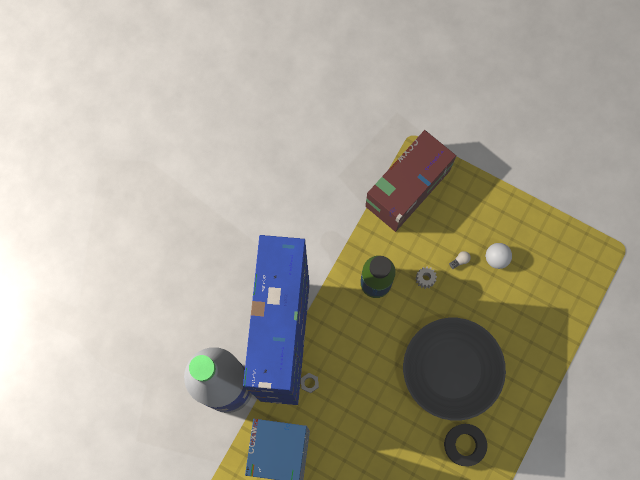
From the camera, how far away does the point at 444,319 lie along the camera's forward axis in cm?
138.0

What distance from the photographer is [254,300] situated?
43.64 inches

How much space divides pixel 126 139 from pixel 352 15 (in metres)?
0.424

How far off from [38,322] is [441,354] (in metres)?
0.617

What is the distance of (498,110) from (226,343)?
572 mm

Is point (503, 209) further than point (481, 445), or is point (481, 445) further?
point (503, 209)

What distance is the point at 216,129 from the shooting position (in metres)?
1.479

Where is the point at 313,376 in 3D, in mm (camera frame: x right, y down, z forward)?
(-10, 204, 1371)

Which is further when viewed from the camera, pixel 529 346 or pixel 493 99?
pixel 493 99

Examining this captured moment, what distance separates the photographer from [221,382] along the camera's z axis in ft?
3.800

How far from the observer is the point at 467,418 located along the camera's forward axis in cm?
134.6

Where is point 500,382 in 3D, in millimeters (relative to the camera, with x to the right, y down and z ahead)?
(267, 211, 1359)

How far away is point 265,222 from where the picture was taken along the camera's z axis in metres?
1.443

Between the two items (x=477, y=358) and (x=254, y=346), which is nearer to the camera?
(x=254, y=346)

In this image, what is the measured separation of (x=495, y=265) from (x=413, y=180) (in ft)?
0.593

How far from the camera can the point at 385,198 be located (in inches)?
53.84

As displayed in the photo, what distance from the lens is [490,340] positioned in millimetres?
1375
